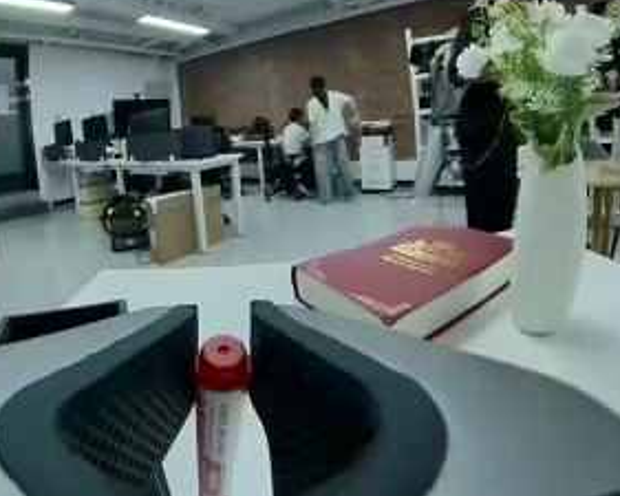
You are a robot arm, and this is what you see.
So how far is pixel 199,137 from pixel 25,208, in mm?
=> Roughly 3255 millimetres
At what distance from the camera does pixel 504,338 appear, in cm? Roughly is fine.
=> Roughly 36 centimetres
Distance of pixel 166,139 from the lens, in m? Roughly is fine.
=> Roughly 2.38 metres
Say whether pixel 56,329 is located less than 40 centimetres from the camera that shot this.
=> Yes
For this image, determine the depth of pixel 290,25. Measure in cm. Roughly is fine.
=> Roughly 423 centimetres
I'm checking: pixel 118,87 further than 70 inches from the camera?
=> Yes
